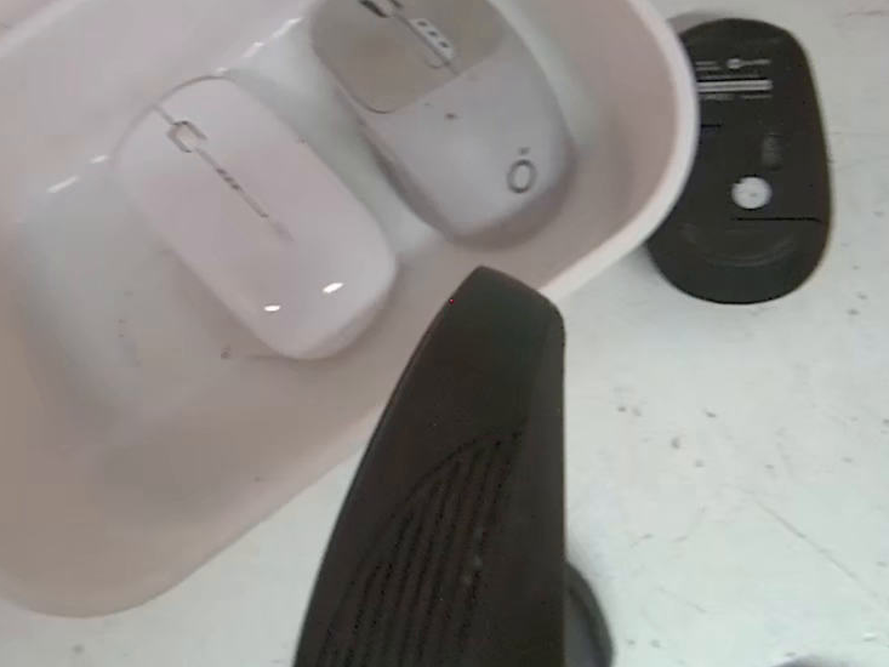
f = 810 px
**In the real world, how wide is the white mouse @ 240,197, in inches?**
~2.2 inches

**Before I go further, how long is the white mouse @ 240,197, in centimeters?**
~11.1 centimeters

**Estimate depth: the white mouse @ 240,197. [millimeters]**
~272 millimeters

